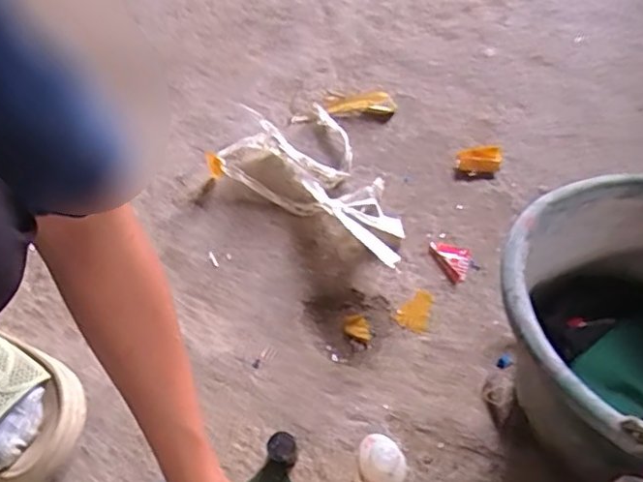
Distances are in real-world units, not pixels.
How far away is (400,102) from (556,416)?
44.5cm

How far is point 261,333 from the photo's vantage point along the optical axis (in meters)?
0.577

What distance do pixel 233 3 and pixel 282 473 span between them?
68.2 cm

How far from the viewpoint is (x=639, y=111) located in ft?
2.444

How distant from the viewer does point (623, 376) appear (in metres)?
0.463

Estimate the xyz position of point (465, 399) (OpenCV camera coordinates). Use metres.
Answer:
(0.126, 0.139, 0.535)

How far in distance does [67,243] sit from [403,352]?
1.108 ft

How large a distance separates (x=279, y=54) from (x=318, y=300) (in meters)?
0.398

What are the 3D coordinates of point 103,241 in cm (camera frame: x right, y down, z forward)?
(-11.8, 0.0, 32.5)

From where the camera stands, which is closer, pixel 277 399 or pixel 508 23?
pixel 277 399

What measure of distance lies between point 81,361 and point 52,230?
26.9 centimetres

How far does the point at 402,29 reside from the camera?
84.7cm

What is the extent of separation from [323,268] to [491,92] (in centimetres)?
33.2

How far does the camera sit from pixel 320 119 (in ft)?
2.420

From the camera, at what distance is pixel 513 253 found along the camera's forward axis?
17.48 inches

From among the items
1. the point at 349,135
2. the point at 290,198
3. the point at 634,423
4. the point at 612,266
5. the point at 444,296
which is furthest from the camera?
the point at 349,135

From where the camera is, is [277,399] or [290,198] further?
[290,198]

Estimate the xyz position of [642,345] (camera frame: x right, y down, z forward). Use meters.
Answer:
(0.256, 0.083, 0.490)

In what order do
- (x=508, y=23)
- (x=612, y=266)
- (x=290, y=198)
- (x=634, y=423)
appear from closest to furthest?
(x=634, y=423) → (x=612, y=266) → (x=290, y=198) → (x=508, y=23)

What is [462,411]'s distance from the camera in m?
0.528

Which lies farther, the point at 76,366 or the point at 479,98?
the point at 479,98

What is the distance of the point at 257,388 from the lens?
1.779 ft

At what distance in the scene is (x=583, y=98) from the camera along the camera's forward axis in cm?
75.6
